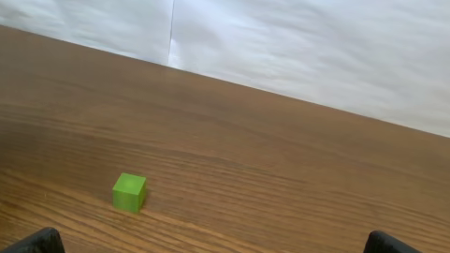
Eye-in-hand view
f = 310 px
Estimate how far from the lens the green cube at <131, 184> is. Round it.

About 12in from the camera.

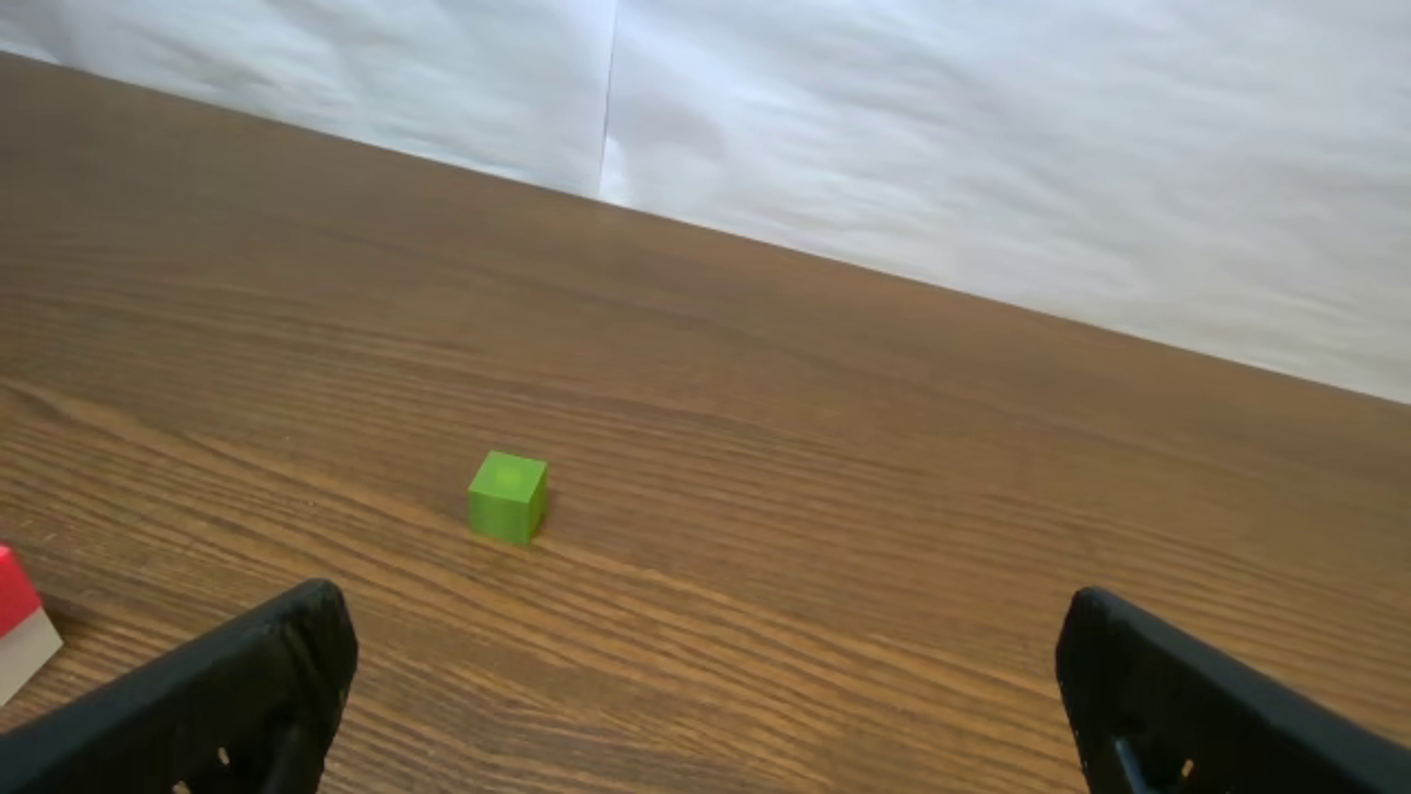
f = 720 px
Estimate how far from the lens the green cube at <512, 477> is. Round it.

About 12in from the camera.

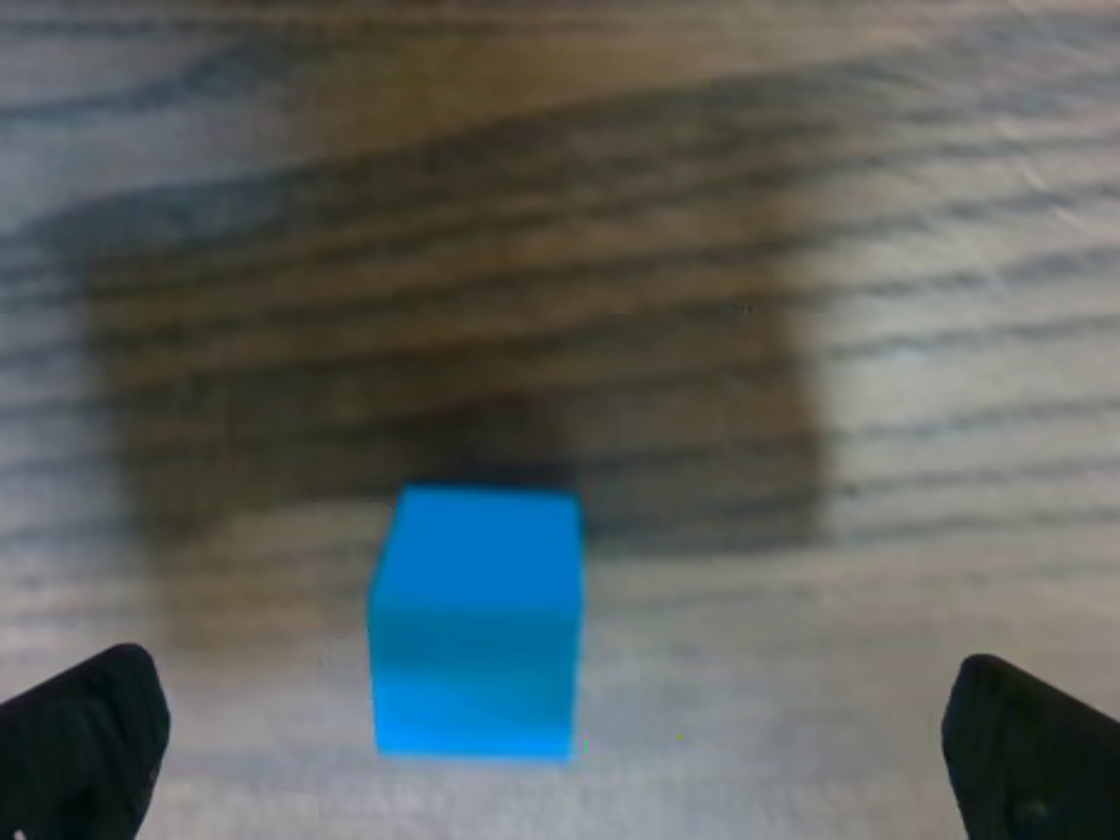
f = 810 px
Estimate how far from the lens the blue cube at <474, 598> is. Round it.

About 4in from the camera.

